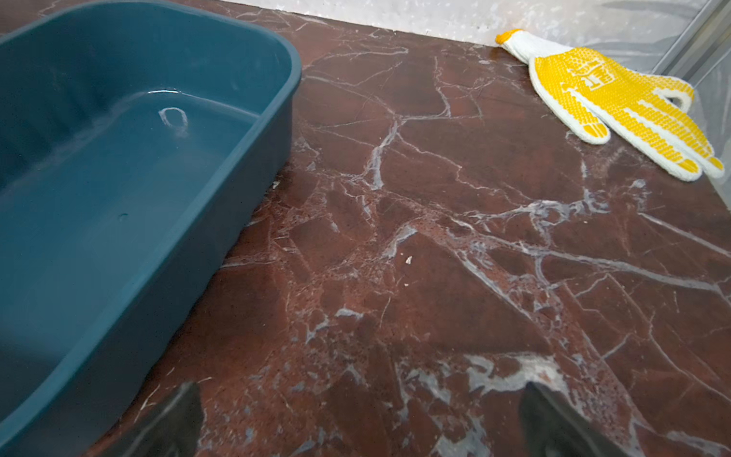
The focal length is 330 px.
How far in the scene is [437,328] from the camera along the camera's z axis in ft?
0.601

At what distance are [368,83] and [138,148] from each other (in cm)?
19.6

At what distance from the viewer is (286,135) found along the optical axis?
198 mm

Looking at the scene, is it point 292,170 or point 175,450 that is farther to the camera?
point 292,170

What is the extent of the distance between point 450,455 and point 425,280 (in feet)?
0.264

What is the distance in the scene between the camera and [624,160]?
276 mm

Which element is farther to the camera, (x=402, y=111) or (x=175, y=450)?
(x=402, y=111)

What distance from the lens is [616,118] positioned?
297 mm

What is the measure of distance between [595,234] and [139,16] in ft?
1.158

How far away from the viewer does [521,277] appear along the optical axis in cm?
20.7

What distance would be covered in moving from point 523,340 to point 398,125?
0.175 metres

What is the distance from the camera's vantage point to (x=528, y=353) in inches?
7.14

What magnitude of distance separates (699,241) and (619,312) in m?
0.101

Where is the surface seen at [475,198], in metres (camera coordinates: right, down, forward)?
(0.080, -0.021, 0.238)

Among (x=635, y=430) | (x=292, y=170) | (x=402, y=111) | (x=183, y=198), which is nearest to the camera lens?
(x=635, y=430)

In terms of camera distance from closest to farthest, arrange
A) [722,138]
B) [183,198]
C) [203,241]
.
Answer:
[203,241] → [183,198] → [722,138]

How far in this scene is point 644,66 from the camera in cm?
39.4

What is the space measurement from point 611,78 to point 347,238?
334 millimetres

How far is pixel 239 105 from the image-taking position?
0.252 metres

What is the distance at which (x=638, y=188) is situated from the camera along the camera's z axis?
260 mm

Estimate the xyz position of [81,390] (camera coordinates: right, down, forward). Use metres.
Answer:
(-0.090, 0.048, 0.105)

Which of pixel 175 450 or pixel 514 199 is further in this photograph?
pixel 514 199

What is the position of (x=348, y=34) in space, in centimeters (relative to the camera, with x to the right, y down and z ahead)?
(-2.0, -20.1, 34.9)
